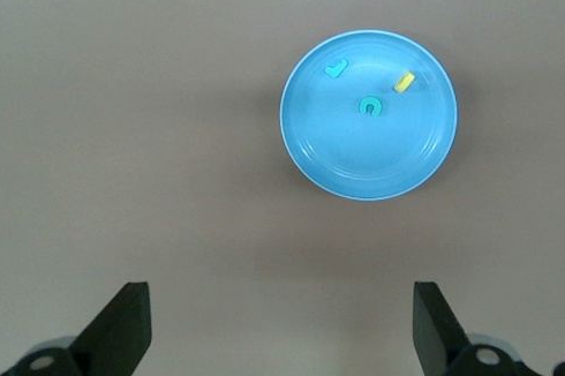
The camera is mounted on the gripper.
Compute the x-y correction (gripper frame, no approach) needed to point the gripper at the blue plate at (368, 140).
Answer: The offset is 77 mm to the right and 10 mm up.
Teleop check — nudging the hand 200 mm forward, would it still be short of the blue plate at (368, 140)?
Answer: yes
